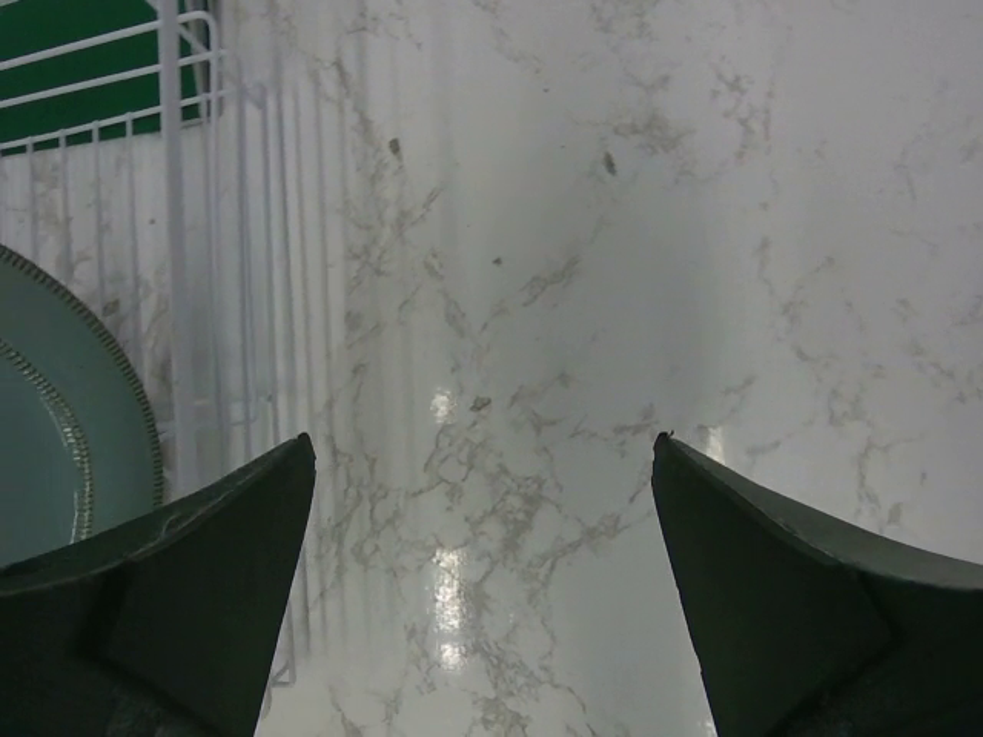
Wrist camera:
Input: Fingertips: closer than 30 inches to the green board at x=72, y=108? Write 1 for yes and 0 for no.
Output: 1
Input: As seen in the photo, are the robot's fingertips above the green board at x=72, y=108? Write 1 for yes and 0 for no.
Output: 0
